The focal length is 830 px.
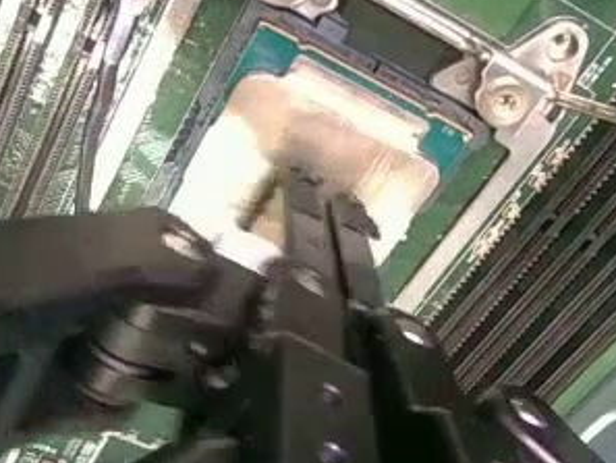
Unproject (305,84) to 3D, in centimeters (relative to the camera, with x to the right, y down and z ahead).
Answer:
(-0.1, -2.6, 14.7)

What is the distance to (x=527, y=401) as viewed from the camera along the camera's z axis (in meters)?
0.121

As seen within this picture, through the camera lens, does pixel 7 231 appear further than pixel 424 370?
No

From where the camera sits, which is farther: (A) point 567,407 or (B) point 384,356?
(A) point 567,407

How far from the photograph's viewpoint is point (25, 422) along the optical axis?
0.316 ft

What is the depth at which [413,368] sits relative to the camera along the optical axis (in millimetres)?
116

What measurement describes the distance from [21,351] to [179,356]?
2.2 centimetres

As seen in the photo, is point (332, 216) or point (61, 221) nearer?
point (61, 221)

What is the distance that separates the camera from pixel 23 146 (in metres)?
0.157

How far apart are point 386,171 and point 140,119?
0.047 meters

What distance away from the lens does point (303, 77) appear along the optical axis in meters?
0.147

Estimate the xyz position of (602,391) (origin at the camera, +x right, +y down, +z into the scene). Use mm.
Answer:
(69, 38, 197)

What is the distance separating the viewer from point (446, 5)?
148 millimetres

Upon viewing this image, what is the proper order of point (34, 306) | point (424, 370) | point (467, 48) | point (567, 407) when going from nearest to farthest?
point (34, 306)
point (424, 370)
point (467, 48)
point (567, 407)

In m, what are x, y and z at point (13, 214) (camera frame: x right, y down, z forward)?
(-0.060, -0.003, 0.164)

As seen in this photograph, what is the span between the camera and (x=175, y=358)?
0.107m

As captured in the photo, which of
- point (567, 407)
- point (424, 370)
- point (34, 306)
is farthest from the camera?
point (567, 407)

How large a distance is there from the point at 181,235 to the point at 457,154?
0.065m

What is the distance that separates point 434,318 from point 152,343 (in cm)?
9.3

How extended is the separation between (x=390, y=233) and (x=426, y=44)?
37mm

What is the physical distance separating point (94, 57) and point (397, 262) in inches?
2.90

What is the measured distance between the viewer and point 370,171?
156 mm

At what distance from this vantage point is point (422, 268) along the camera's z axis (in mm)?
175
